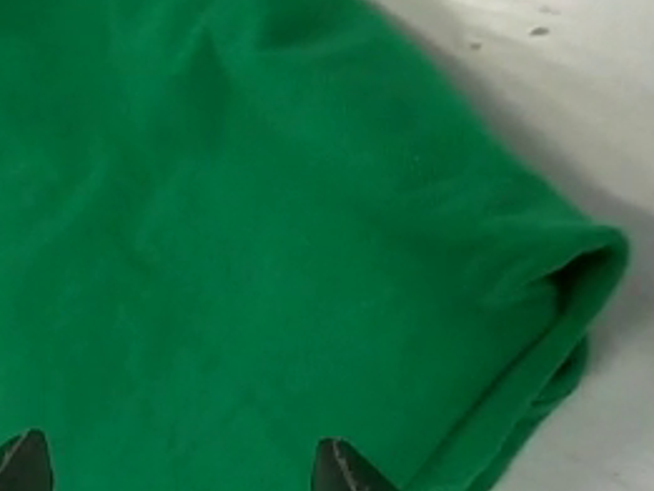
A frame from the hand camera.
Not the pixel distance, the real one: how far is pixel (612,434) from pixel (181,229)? about 4.5 inches
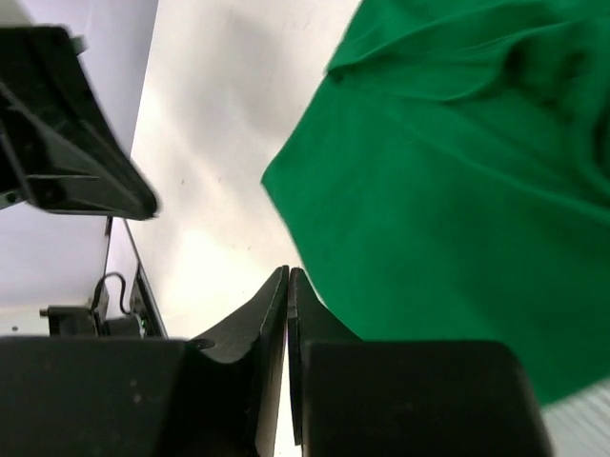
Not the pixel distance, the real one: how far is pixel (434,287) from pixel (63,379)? about 7.3 inches
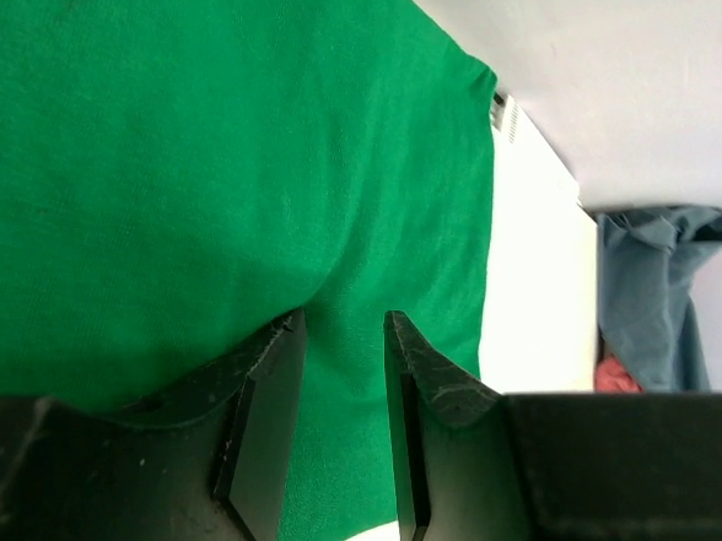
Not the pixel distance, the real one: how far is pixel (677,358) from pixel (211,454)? about 41.6 inches
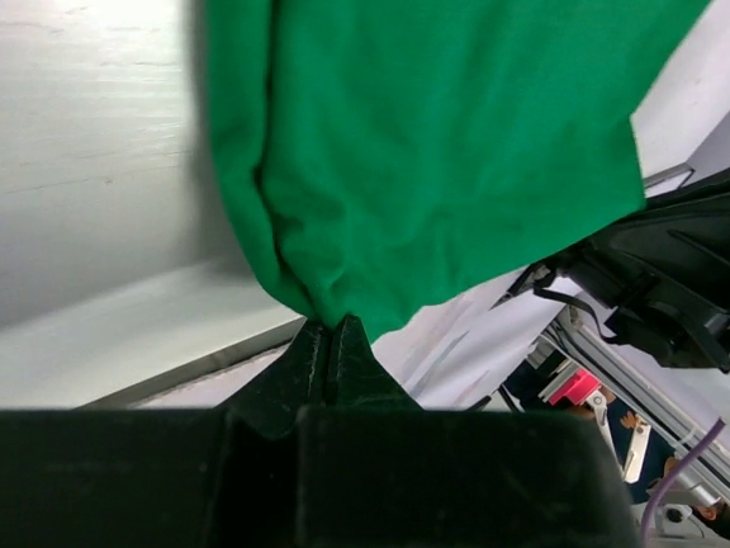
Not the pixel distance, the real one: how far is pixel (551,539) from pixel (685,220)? about 10.4 inches
